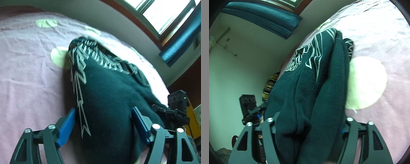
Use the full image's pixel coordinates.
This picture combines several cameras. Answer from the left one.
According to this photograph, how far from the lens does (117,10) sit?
0.58 m

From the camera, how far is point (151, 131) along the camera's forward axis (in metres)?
0.07

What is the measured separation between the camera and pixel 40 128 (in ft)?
0.34

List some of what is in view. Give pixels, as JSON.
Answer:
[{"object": "pink spotted bedsheet", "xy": [23, 77]}, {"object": "overexposed window", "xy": [163, 8]}]

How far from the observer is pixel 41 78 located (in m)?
0.16

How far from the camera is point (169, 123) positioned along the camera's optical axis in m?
0.14

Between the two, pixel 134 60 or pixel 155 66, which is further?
pixel 155 66

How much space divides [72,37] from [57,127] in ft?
1.10

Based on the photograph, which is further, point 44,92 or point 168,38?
point 168,38

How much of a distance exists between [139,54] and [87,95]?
0.77m

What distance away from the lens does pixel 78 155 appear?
0.11m

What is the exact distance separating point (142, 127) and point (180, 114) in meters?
0.12

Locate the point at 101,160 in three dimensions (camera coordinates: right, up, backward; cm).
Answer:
(0.0, -8.8, -7.4)

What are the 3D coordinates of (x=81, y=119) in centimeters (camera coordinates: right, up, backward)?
(-2.4, -4.6, -10.5)

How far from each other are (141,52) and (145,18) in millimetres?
403

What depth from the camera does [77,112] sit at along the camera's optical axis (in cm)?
11.3

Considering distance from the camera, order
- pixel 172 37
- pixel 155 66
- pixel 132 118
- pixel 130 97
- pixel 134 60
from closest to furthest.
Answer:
1. pixel 132 118
2. pixel 130 97
3. pixel 134 60
4. pixel 172 37
5. pixel 155 66

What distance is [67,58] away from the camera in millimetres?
239
